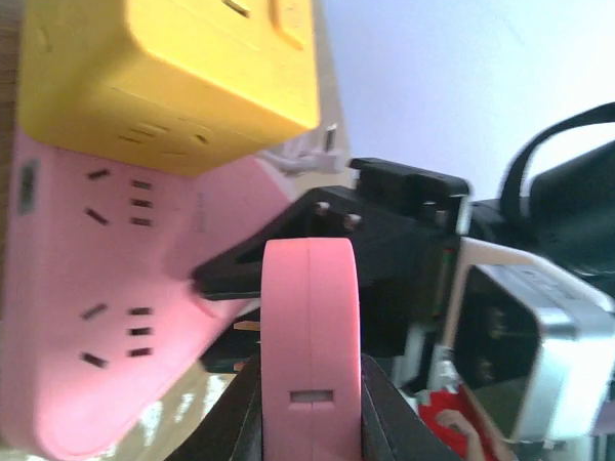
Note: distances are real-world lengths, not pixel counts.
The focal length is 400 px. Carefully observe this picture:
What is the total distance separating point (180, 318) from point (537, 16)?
29.63 inches

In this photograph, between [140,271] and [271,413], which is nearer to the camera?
[271,413]

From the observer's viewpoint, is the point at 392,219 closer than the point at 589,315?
No

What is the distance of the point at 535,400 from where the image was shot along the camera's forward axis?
0.104 m

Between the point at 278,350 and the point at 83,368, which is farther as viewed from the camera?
the point at 83,368

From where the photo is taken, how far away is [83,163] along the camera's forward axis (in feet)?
0.397

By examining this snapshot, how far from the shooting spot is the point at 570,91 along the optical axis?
2.209 ft

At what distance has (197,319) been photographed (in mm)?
137

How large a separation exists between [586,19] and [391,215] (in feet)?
2.320

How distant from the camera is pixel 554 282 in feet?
0.386

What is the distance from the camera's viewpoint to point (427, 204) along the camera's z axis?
15.9 centimetres

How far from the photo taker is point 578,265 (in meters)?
0.180

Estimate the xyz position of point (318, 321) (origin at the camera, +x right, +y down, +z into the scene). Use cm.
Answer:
(0.2, 1.7, 7.5)

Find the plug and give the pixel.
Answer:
[312, 156]

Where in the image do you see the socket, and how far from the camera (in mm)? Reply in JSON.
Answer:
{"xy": [76, 325], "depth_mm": 109}

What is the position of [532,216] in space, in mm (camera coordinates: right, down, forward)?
(107, -7, 189)

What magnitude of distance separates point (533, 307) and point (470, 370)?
0.038m

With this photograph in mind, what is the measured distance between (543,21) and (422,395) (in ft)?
2.290

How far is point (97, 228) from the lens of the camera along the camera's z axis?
11.6cm
